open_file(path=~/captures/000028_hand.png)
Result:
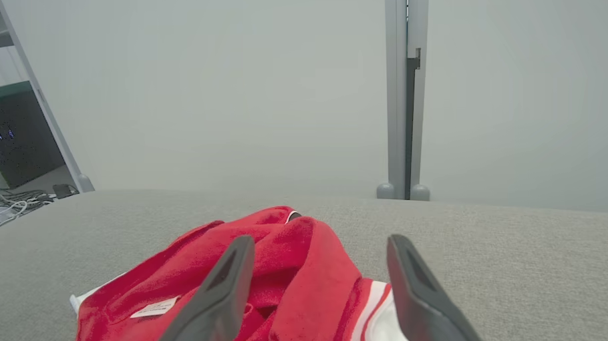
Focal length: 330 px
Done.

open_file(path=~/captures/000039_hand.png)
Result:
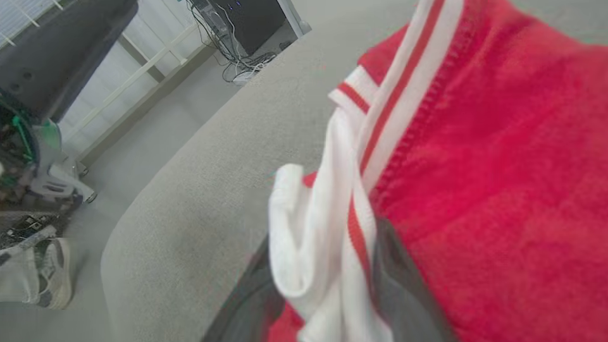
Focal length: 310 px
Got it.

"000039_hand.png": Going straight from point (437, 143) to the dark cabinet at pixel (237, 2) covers 200.3 centimeters.
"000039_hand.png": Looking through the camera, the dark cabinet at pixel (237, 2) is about 183.6 centimeters away.
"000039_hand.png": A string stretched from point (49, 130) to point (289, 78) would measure 28.7 centimeters.
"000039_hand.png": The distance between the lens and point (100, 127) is 240.6 centimeters.
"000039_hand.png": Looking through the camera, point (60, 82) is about 13.3 centimeters away.
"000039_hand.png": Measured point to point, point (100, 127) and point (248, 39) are 135.9 centimeters apart.
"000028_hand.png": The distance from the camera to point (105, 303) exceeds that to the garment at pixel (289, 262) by 5.0 centimeters.
